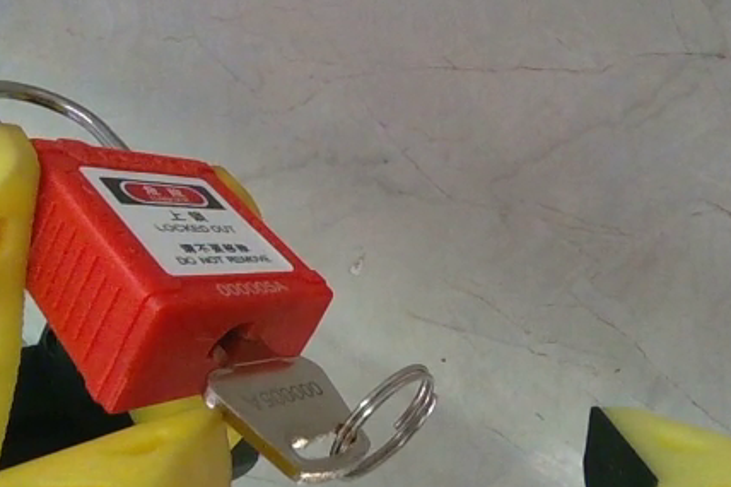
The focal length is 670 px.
(1) For someone standing in front of the camera and facing it, is the red padlock at (168,281) to their right or left? Return JSON.
Solution: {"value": "right"}
(2) Zoomed in at the top of this image and scrolling down, which of the key at (277,402) or the red padlock at (168,281) comes into view first? Return JSON.
Solution: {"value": "the red padlock"}
(3) Suppose the picture is shown in a mirror. Does the red padlock at (168,281) then appear on the left? Return JSON.
Solution: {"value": "no"}
